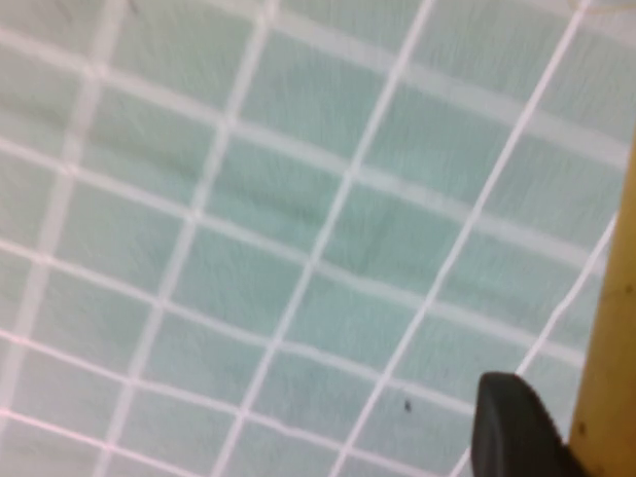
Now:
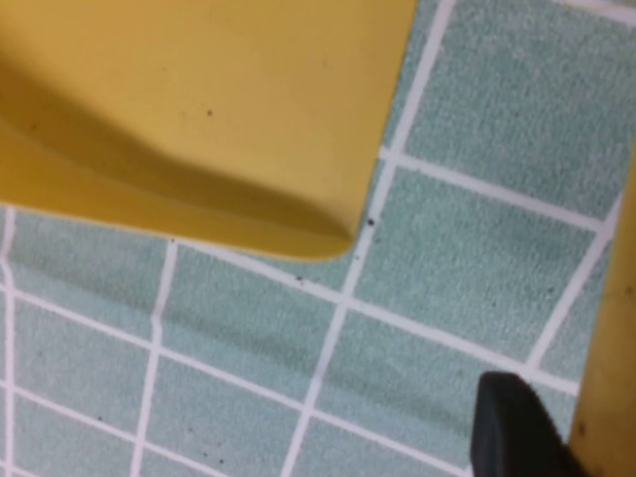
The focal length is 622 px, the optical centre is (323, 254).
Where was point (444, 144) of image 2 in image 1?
out of view
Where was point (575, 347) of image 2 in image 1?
[254, 97]
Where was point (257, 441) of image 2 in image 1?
[24, 203]
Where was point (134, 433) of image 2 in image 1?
out of view
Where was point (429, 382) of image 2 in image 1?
[158, 134]
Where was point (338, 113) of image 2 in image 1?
out of view
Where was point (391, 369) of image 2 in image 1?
[129, 124]
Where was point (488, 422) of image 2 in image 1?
on the gripper
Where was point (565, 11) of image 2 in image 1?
out of view
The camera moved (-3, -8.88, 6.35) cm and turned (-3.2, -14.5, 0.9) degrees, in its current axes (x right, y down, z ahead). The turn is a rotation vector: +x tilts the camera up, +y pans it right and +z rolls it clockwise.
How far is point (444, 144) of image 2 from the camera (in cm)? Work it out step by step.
Match in image 1: out of view, so can't triangulate
Depth ≈ 13.7 cm
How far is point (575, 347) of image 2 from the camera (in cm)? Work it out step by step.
Match in image 1: (254, 97)
Lens distortion: small
Without the rotation = (254, 97) rotated by (3.2, 14.5, -0.9) degrees = (410, 59)
Disparity in y = 59 − 347 = -288 px
Pixels from centre = 59 − 254 = -195 px
Depth = (focal length × move down − pixels from centre × move ahead) ÷ disparity = (622 × (-8.88) − (-195) × 6.35) ÷ (-288) = (-5523.36 − (-1238.25)) ÷ (-288) = -4285.11 ÷ (-288) = 14.9 cm
